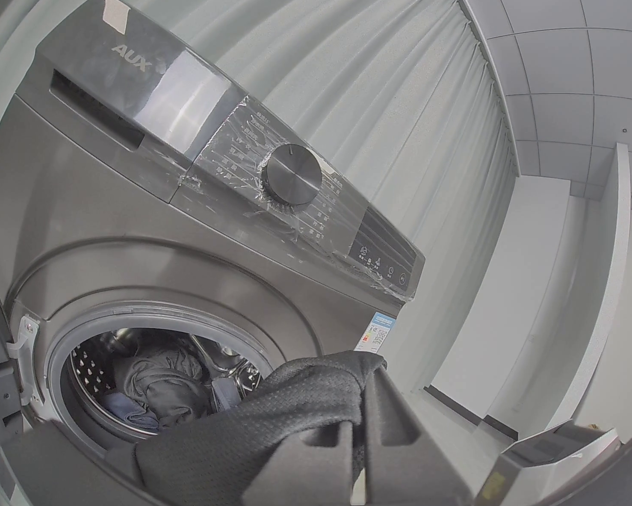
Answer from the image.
Compared with pixel <437, 200>, is pixel <412, 146> farther from the camera? Return a boolean.
Answer:
False
Find the distance between pixel <482, 121> and the camera.
Answer:
128.4 cm
Quick one: depth of pixel <189, 392>?
Answer:
36.2 cm
For this image, determine the depth of pixel <475, 193>.
Answer:
142.6 cm
pixel <256, 208> further from lens than pixel <534, 251>
Return a boolean.
Answer:
False
Calculate the distance from pixel <482, 121> to pixel <437, 200>.
Answer:
96.1 cm
If you measured straight from pixel <534, 251> to pixel <189, 392> with a ruler, what would you get?
Answer:
287.9 cm
